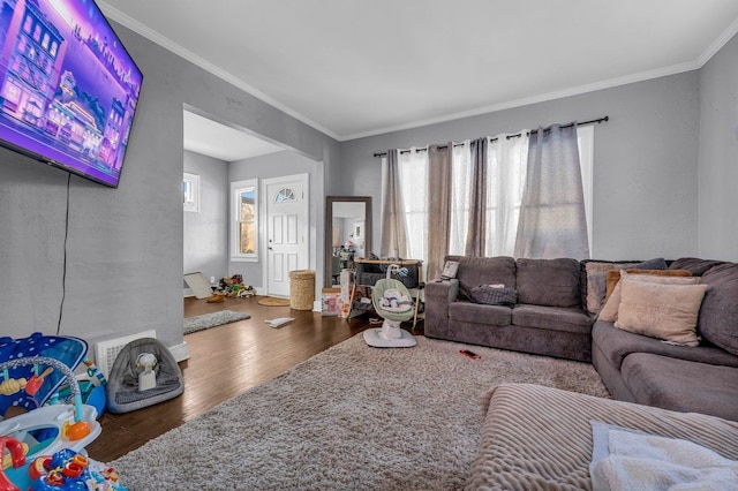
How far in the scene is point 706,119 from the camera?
8.58 feet

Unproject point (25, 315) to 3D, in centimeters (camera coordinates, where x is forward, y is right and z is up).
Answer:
(177, -198, -40)

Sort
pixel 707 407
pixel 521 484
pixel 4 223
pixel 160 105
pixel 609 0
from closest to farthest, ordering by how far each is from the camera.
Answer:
1. pixel 521 484
2. pixel 707 407
3. pixel 4 223
4. pixel 609 0
5. pixel 160 105

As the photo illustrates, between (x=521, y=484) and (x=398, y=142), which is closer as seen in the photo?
(x=521, y=484)

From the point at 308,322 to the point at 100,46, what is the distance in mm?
2992

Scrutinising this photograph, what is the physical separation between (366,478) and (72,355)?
57.9 inches

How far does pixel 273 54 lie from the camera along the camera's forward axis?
2.62 metres

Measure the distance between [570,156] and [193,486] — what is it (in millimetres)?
3856

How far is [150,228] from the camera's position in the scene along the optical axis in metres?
2.35

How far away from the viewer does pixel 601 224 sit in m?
3.10

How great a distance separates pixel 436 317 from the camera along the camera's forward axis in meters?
3.03

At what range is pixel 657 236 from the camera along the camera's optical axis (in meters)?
2.87

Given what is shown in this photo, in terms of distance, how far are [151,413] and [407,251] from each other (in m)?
3.03

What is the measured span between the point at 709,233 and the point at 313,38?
12.0 feet

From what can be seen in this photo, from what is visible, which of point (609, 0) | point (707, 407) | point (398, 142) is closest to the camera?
point (707, 407)

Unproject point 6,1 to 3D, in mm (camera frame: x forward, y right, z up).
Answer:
(1056, -1254, 843)

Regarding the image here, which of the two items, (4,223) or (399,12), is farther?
(399,12)

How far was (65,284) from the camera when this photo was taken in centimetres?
191

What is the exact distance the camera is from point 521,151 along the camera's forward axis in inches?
133

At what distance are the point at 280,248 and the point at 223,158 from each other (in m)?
2.10

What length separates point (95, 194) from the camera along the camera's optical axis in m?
2.04

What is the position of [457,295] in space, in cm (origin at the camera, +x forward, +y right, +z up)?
(328, 95, -54)

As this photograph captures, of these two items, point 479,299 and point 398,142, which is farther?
point 398,142
